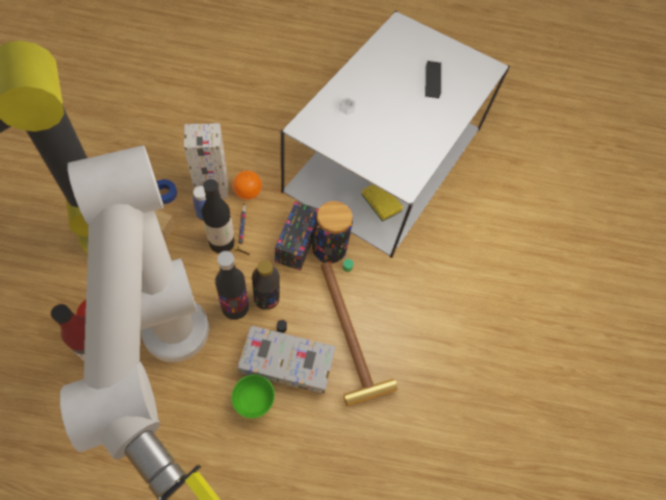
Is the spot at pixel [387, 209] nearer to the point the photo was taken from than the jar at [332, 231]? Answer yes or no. no
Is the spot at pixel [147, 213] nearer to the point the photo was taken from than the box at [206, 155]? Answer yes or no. yes
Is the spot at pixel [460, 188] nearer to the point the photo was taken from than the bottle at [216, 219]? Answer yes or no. no
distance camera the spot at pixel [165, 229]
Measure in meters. The spot at pixel [165, 229] sits about 1.22 m away.
